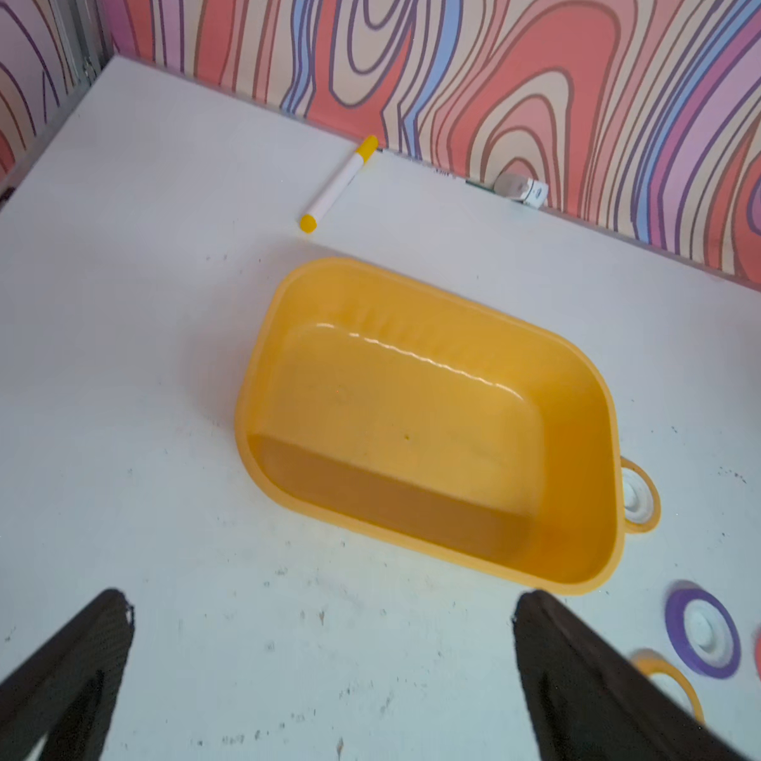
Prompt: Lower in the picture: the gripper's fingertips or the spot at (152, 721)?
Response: the spot at (152, 721)

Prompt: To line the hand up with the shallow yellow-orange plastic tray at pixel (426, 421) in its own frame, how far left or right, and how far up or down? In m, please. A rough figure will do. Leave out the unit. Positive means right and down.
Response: 0.08, 0.09

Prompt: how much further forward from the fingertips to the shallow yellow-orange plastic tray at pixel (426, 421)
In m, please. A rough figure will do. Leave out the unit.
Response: 0.22

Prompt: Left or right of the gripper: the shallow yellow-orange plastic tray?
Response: right

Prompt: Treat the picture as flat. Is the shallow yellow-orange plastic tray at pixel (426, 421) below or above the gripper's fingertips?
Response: above

